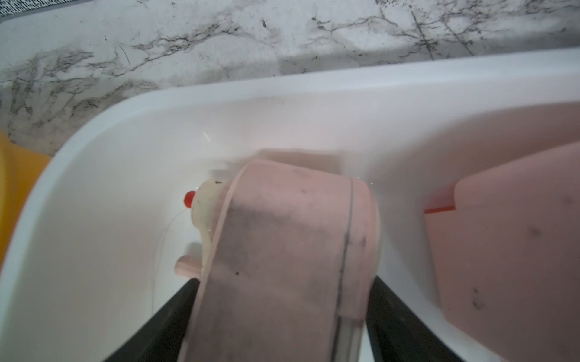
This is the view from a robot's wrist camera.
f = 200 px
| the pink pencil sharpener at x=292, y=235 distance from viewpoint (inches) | 3.2 |
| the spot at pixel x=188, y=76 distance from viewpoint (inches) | 6.8 |
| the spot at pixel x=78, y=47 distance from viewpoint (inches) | 7.8 |
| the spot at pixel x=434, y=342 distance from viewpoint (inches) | 2.3 |
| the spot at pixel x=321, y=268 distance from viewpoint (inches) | 3.0 |
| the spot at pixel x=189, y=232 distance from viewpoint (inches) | 5.3 |
